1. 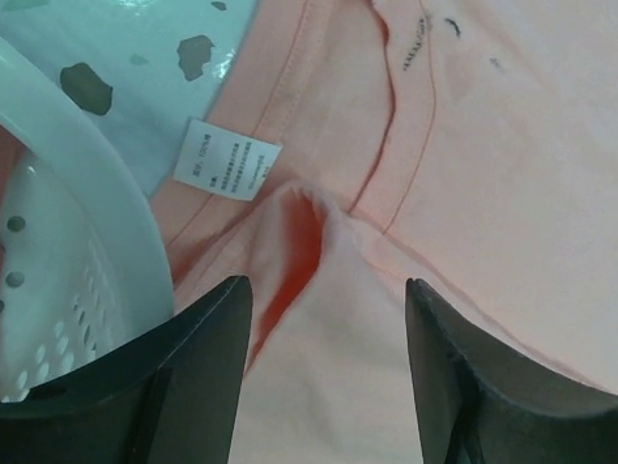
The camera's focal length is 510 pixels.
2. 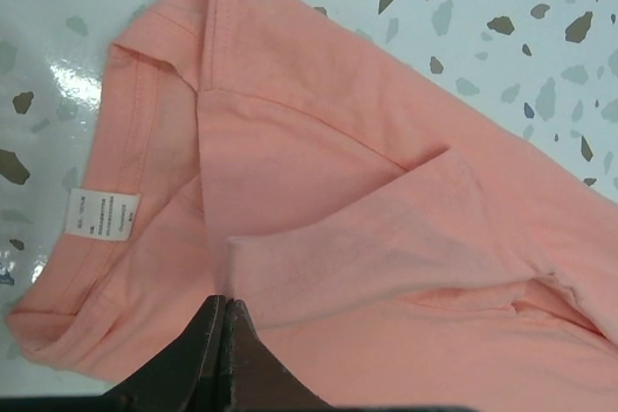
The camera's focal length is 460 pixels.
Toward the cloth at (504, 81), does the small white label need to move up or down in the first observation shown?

up

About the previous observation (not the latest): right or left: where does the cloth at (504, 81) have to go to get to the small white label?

left

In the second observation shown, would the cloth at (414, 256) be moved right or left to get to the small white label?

left

